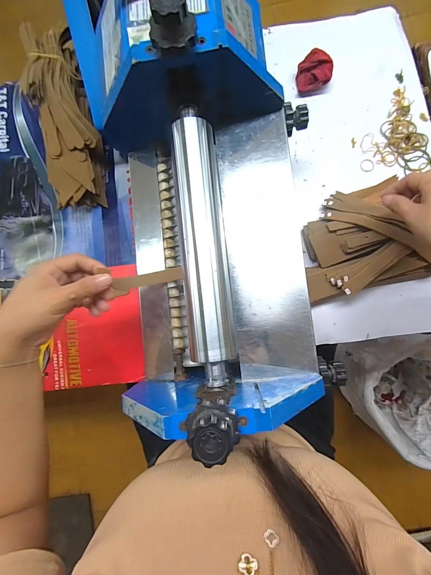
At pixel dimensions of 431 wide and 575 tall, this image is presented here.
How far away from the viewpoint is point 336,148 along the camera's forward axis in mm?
479

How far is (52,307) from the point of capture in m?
0.271

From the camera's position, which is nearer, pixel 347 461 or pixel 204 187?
pixel 204 187

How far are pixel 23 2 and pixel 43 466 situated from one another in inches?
88.08

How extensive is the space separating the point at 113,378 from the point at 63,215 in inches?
11.93

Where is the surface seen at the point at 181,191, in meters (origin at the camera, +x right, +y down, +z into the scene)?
(-0.037, -0.105, 0.304)

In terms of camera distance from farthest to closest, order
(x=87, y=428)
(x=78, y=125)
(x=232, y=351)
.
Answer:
(x=87, y=428) → (x=78, y=125) → (x=232, y=351)

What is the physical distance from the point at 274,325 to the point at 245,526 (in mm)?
187

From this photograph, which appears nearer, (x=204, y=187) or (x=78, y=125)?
(x=204, y=187)

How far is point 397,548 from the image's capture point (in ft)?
0.616

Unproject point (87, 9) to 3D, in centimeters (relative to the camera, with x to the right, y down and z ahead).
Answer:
(-17.2, -37.4, 37.2)

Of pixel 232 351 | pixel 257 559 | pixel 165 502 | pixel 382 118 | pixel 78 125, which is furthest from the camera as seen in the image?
pixel 382 118

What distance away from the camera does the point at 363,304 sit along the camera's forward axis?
0.456m

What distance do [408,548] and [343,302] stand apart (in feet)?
1.041

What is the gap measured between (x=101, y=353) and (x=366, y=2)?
6.066 feet

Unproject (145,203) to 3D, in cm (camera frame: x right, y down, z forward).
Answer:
(-9.9, -11.7, 38.8)

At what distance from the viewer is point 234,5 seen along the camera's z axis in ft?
1.024

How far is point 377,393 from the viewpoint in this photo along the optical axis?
1.055 metres

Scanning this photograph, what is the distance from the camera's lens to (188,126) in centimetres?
30.9

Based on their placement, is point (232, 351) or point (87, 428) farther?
point (87, 428)

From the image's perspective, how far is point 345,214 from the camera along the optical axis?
17.03 inches

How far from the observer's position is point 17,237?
50.0 centimetres

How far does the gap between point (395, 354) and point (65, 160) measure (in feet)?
3.058
